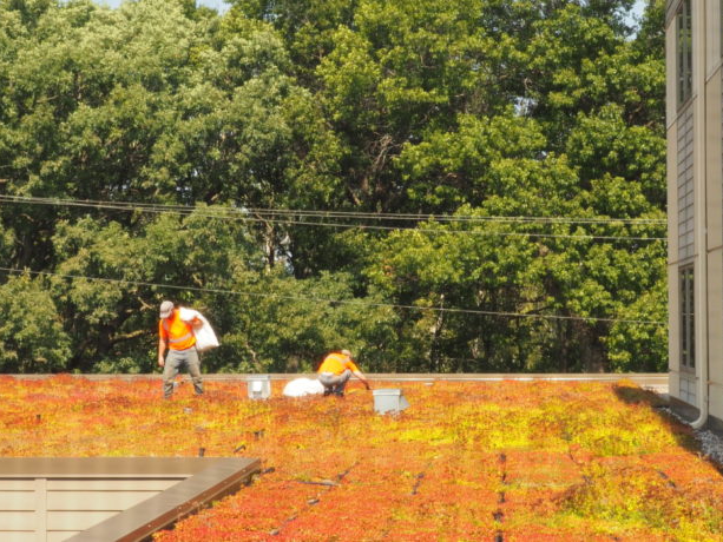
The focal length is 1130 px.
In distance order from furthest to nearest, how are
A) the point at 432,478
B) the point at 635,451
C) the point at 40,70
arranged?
1. the point at 40,70
2. the point at 635,451
3. the point at 432,478

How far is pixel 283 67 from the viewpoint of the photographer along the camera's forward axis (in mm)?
45474

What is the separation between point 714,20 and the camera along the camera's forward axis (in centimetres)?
1786

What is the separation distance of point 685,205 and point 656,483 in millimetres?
9901

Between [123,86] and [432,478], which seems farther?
[123,86]

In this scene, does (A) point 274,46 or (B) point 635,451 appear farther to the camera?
(A) point 274,46

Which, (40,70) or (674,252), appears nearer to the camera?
(674,252)

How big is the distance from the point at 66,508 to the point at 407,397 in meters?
12.6

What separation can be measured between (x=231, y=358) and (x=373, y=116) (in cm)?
1104

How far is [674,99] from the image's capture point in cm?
2223

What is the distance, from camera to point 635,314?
128ft

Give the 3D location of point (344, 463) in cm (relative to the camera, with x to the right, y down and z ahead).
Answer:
(-20, 231, 1348)

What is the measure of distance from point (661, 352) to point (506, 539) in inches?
1232

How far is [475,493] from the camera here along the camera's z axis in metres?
11.5

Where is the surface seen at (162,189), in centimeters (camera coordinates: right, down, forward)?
(-780, -321, 4399)

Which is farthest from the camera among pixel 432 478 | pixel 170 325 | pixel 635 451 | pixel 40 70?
pixel 40 70

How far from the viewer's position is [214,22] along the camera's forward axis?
48196 mm

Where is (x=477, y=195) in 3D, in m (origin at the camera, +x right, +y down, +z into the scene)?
(4.67, -3.07, 45.51)

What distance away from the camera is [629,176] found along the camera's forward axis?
42592 mm

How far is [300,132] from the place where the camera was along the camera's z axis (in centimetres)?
4429

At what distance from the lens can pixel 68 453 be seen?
14.7 m

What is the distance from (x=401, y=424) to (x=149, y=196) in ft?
96.1

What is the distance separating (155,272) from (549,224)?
14.6 meters
